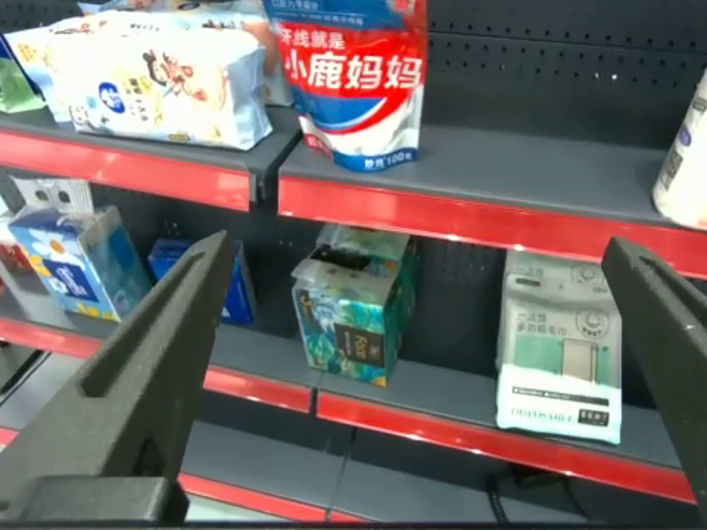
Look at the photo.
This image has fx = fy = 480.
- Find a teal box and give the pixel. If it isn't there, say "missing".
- column 349, row 301
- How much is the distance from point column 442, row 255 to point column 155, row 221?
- About 0.537 m
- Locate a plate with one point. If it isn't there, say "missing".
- missing
